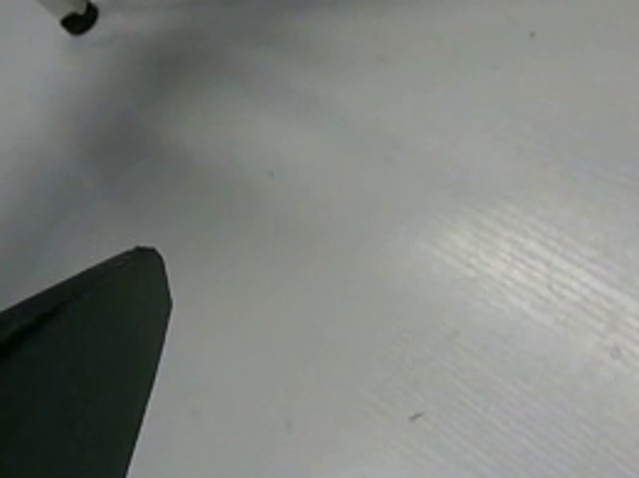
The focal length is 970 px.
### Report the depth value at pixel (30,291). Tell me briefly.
The range from the camera to pixel (30,291) is 537 millimetres.

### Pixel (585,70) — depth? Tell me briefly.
In this image, the depth of pixel (585,70) is roughly 414 millimetres.

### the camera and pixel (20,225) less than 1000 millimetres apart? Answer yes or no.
yes

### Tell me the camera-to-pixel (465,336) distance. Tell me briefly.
From the lens, pixel (465,336) is about 396 millimetres away.

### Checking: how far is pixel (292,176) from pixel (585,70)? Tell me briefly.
The distance of pixel (292,176) from pixel (585,70) is about 150 millimetres.

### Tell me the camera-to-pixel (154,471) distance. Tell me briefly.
Pixel (154,471) sits 450 millimetres from the camera.

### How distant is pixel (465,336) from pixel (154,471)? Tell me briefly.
The direct distance between pixel (154,471) and pixel (465,336) works out to 154 millimetres.

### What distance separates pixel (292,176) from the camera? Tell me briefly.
Relative to the camera, pixel (292,176) sits at a depth of 477 millimetres.

